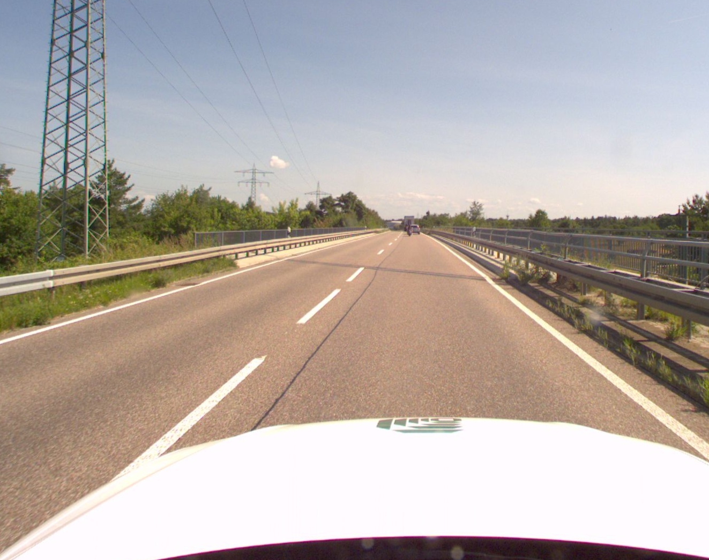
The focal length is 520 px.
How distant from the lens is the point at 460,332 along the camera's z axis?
7481 mm

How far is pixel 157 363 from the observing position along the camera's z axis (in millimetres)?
6530

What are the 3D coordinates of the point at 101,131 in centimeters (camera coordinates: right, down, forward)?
(-1734, -1033, 3752)

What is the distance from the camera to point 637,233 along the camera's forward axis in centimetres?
1324

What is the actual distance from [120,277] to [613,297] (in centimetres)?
1049

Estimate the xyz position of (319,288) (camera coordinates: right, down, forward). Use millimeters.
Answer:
(-774, 177, 13118)

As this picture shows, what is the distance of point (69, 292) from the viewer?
36.6ft

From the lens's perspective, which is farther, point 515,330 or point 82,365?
point 515,330

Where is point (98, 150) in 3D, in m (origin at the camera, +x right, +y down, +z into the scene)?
(-17.71, -9.09, 37.97)

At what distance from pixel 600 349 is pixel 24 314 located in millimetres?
8424

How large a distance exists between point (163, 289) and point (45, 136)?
28180mm

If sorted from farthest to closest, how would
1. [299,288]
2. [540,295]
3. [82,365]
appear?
[299,288], [540,295], [82,365]

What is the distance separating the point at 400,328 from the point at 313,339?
1346 mm

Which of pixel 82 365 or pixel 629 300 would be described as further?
pixel 629 300

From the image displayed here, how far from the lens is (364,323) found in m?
8.42

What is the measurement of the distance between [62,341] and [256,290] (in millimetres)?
5352

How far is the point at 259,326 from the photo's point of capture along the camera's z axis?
857 centimetres

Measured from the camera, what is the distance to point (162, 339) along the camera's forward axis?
311 inches

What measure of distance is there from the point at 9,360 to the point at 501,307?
7.41 meters

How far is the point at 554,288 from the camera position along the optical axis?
11.4m

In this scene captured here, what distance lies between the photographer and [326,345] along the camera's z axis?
7039 millimetres

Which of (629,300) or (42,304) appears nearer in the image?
(629,300)

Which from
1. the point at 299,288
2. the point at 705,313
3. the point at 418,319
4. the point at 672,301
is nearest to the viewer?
the point at 705,313
